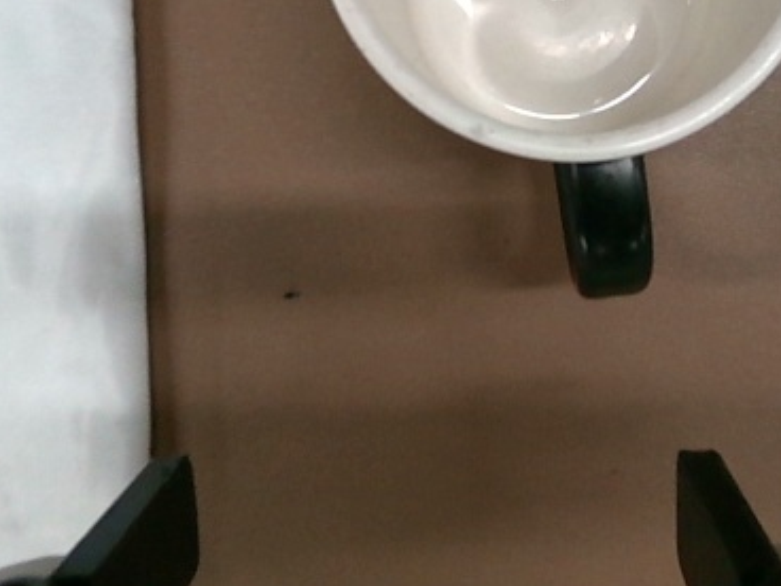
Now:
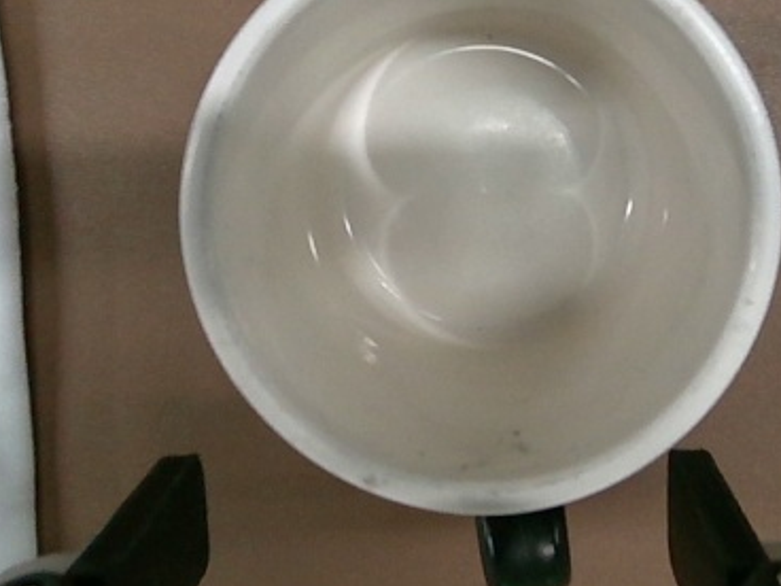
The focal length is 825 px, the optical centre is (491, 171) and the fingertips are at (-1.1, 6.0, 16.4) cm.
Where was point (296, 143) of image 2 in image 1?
out of view
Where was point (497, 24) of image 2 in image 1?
out of view
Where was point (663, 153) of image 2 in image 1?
out of view
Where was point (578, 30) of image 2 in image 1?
out of view
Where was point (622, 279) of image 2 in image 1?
[689, 60]
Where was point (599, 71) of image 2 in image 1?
out of view
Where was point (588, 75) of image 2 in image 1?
out of view
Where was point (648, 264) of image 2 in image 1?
[714, 29]
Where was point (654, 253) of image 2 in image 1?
[719, 17]
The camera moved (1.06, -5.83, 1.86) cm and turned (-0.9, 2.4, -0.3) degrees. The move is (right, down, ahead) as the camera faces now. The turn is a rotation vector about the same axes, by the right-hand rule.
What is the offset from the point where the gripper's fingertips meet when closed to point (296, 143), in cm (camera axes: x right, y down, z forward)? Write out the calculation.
In image 1: out of view, so can't triangulate
Estimated depth ≈ 17.7 cm
Right of the camera = (x - centre x) * depth / focal length = (296 - 491) * 17.7 / 825 = -4.2 cm
Down from the camera = (y - centre y) * depth / focal length = (143 - 171) * 17.7 / 825 = -0.6 cm
From the fingertips = (right, down, depth) - fingertips = (-4.2, -0.6, 17.7) - (-1.1, 6.0, 16.4) = (-3.1, -6.6, 1.3) cm
Between the fingers? no
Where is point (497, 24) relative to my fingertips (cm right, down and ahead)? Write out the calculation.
In image 1: out of view, so can't triangulate
Estimated depth ≈ 19.7 cm
Right of the camera = (x - centre x) * depth / focal length = (497 - 491) * 19.7 / 825 = 0.1 cm
Down from the camera = (y - centre y) * depth / focal length = (24 - 171) * 19.7 / 825 = -3.5 cm
From the fingertips = (right, down, depth) - fingertips = (0.1, -3.5, 19.7) - (-1.1, 6.0, 16.4) = (1.2, -9.5, 3.3) cm
Between the fingers? no
